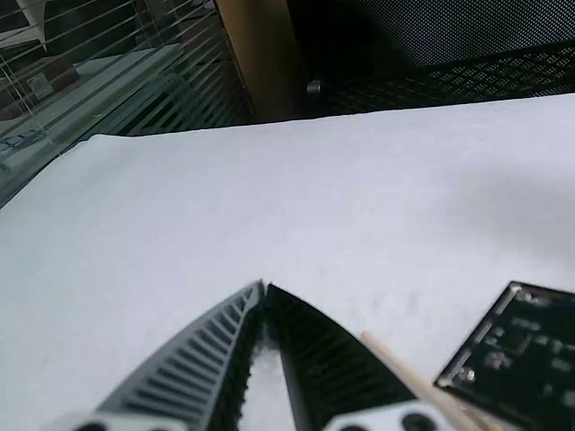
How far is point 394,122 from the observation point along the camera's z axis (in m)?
0.439

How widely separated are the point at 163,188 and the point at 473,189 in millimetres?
311

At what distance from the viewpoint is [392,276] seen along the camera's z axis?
27.4 centimetres

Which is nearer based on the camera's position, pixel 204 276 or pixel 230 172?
pixel 204 276

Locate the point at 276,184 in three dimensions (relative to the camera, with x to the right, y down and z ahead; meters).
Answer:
(-0.012, -0.031, 0.400)

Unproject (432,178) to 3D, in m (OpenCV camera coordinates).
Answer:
(0.124, -0.032, 0.348)

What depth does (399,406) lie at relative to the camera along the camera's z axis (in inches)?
3.07

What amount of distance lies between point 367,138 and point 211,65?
31.81 inches

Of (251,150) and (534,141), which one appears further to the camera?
(251,150)

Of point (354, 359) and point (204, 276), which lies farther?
point (204, 276)

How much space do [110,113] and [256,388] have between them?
678 mm

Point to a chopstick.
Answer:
[409, 372]

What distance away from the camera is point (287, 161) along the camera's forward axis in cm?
43.1

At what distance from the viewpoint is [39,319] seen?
0.328 meters

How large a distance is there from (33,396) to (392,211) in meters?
0.287

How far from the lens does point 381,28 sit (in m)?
0.686

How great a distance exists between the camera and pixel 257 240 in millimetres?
339

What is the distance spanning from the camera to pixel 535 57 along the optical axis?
629 millimetres
